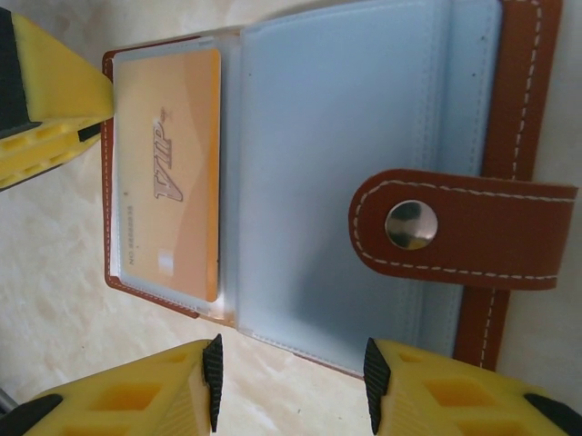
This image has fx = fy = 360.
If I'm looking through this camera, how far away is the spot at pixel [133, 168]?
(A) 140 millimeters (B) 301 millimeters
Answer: (A) 140 millimeters
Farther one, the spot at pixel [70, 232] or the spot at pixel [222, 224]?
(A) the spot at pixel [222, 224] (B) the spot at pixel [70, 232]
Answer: (B) the spot at pixel [70, 232]
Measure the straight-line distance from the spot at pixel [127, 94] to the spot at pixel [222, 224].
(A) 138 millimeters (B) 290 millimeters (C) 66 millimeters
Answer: (C) 66 millimeters
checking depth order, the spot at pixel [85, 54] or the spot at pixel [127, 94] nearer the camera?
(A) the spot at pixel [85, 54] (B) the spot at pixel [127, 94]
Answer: (B) the spot at pixel [127, 94]
